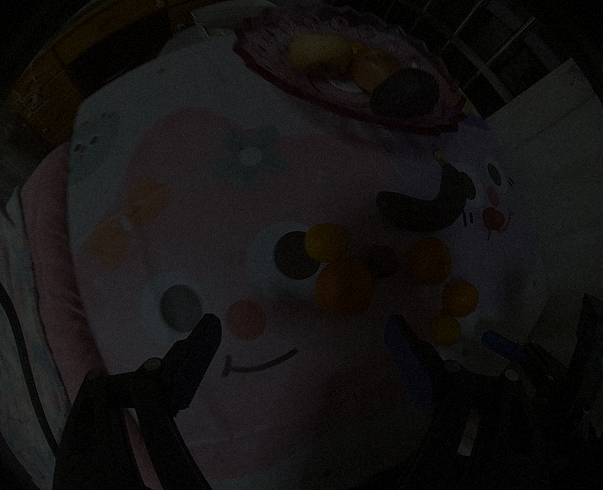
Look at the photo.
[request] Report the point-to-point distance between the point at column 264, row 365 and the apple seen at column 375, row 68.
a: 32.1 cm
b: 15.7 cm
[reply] a
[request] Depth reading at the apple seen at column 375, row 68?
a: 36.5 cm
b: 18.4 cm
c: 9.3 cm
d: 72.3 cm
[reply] b
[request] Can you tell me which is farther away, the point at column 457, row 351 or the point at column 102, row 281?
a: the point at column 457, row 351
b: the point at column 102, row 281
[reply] a
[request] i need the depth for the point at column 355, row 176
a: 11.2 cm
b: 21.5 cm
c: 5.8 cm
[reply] b
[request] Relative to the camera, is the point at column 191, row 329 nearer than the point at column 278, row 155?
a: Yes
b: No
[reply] a
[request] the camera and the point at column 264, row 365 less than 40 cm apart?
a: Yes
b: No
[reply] a
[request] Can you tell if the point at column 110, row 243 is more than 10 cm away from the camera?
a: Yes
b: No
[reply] a
